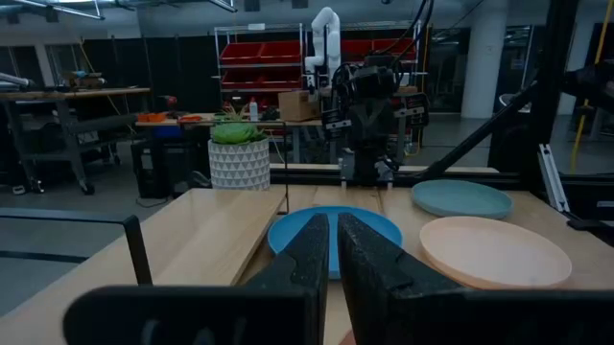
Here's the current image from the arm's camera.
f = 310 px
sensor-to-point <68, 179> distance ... 3.55 m
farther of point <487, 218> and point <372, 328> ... point <487, 218>
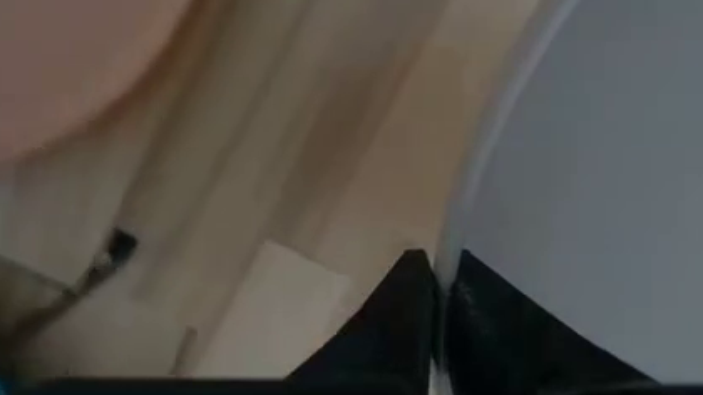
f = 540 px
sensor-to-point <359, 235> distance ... 0.23 m
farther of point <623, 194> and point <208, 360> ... point <208, 360>
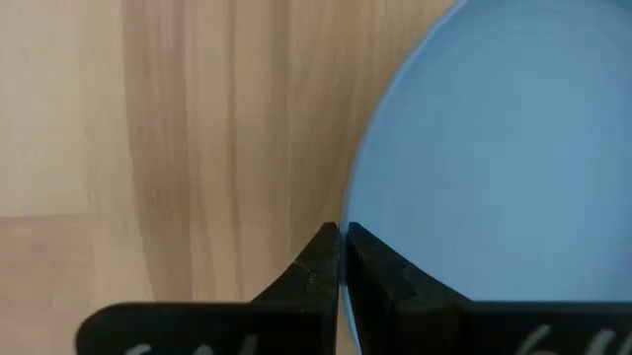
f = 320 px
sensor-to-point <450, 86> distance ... 0.12 m
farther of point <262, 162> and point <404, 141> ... point <262, 162>
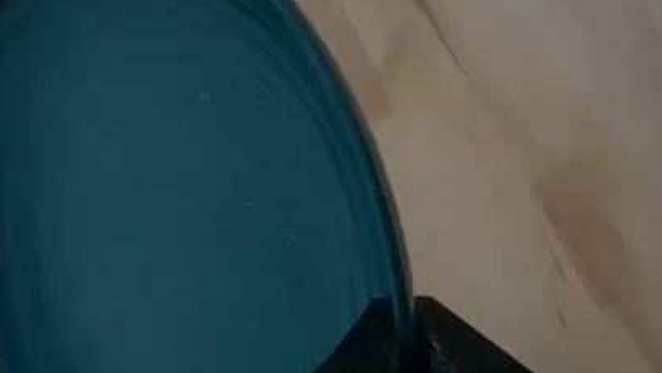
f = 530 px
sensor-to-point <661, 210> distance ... 0.23 m
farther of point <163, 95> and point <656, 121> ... point <656, 121>
